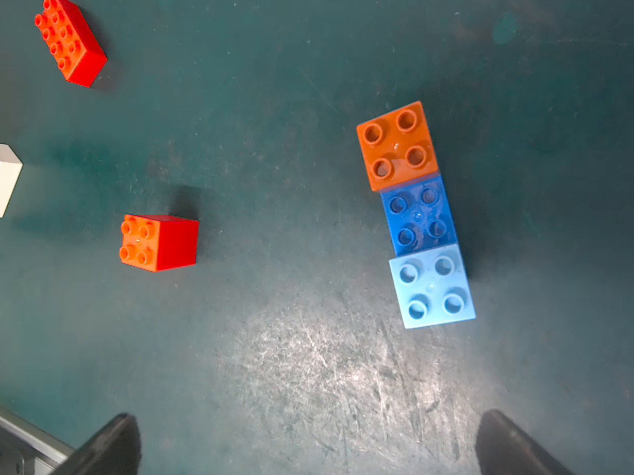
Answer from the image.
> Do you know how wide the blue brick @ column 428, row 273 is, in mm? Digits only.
31
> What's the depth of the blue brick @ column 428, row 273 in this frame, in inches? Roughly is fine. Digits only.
6
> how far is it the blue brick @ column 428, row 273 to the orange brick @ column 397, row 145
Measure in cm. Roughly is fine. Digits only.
6
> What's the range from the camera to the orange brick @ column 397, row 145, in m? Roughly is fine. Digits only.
0.16
